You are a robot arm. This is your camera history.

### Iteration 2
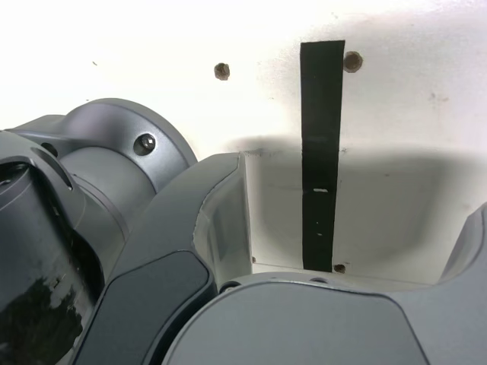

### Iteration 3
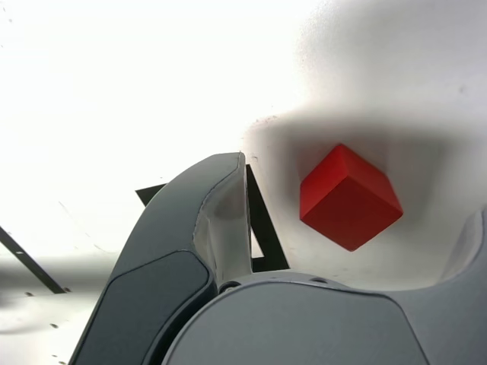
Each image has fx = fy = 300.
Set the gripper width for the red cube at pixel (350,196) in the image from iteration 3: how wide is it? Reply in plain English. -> The span of the red cube at pixel (350,196) in the image from iteration 3 from edge to edge is 2.1 inches.
